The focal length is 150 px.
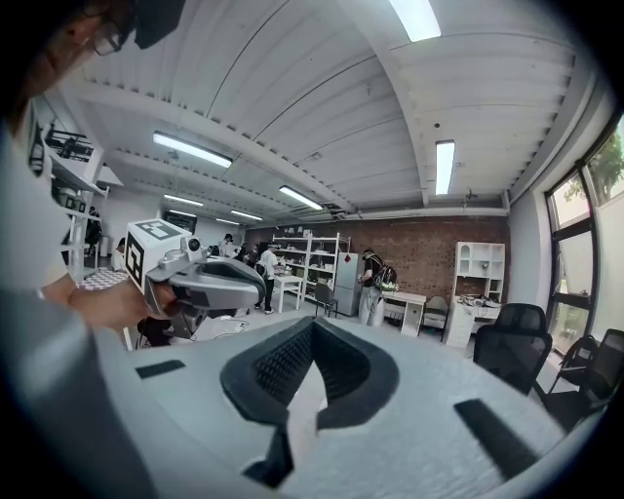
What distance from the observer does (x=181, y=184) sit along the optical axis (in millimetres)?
3278

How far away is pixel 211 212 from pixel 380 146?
5971 mm

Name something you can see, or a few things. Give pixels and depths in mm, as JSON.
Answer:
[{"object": "backpack", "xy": [388, 274], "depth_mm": 2208}, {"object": "brick wall", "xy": [429, 254], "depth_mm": 2734}]

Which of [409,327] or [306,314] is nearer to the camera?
[409,327]

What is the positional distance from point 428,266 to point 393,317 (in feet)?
4.592

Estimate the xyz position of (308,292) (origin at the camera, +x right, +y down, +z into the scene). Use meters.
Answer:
(-0.160, 1.508, 4.374)

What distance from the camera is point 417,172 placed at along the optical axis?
2.010m

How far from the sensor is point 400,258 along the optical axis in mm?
3164

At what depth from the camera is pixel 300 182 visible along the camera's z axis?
2710 mm

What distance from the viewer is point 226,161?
1.799 m

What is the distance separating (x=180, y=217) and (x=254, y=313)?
5.175 meters

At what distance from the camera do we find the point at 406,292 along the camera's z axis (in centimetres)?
295.1

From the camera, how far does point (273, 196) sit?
160.69 inches

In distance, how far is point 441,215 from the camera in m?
2.634

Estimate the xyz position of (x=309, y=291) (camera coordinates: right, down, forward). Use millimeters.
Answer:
(-129, 1470, 4358)

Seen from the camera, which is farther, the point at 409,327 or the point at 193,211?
the point at 193,211

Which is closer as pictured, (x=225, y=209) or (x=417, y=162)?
(x=417, y=162)

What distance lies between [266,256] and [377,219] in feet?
9.512
